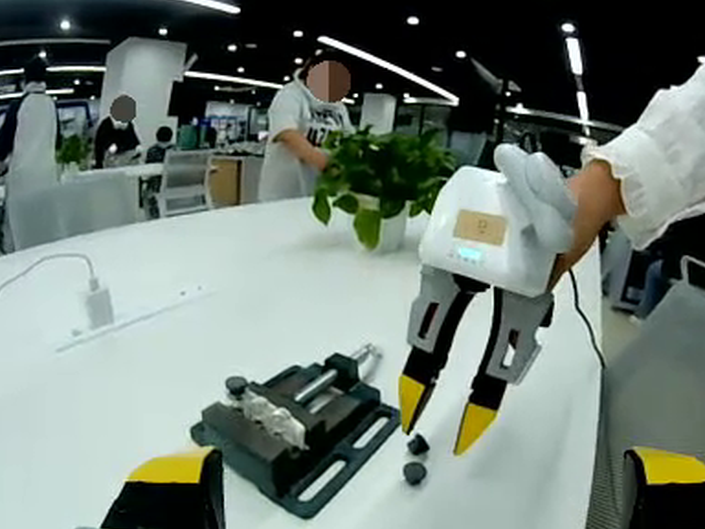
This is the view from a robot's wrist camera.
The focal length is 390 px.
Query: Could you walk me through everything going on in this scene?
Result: On a long white table, a gloved hand holds a white gripper with yellow-tipped fingers above two small dark pieces, next to a black vise-like clamp. A leafy green potted plant sits further back, and a person in a white T-shirt stands behind it. More people, desks and chairs fill the background of a large room with a dark ceiling and bright strip lights.
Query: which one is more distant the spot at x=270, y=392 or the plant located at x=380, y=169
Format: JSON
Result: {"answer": "plant located at x=380, y=169"}
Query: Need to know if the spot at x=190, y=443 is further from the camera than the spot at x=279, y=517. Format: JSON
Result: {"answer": true}
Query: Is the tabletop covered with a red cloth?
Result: No, it's bare and white.
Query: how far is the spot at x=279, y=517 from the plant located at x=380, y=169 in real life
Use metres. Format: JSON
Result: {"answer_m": 0.729}
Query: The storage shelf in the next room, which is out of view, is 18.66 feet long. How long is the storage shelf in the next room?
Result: The storage shelf in the next room is 18.66 feet long.
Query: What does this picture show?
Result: It shows a hand-held gripper with yellow tips reaching toward small dark pieces beside a vise-like clamp on a white table in an open workspace.
